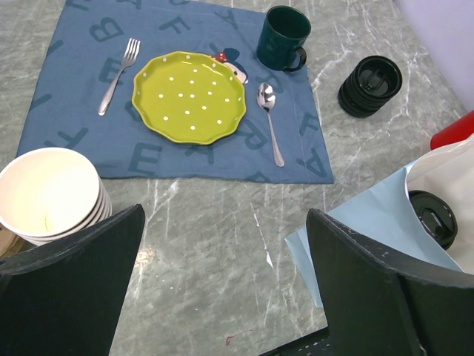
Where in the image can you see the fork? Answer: 127,59
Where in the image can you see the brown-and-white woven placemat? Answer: Not found.
